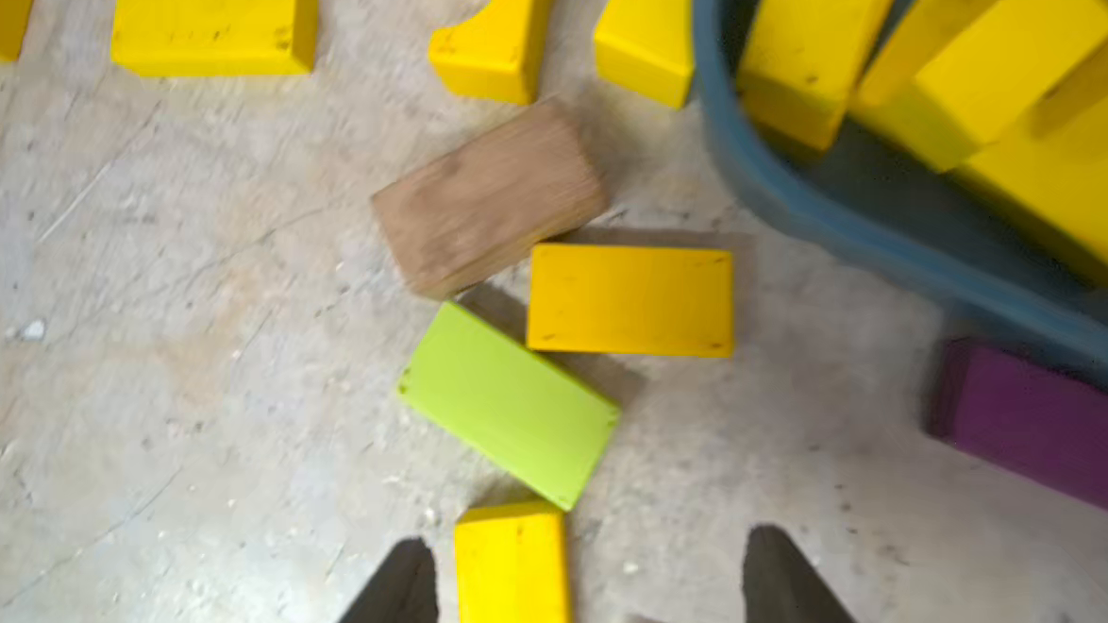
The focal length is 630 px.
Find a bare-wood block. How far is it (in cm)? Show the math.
Pixel: (467, 213)
Edges: (394, 255), (583, 152)
Size in the image = √((583 − 394)² + (255 − 152)²) = 215 px
Physical size ≈ 5.8 cm
Depth = focal length × physical size ÷ size in the image = 630 × 5.8 ÷ 215 = 17.0 cm
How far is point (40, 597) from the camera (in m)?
0.189
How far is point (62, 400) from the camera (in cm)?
19.9
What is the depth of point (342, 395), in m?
0.196
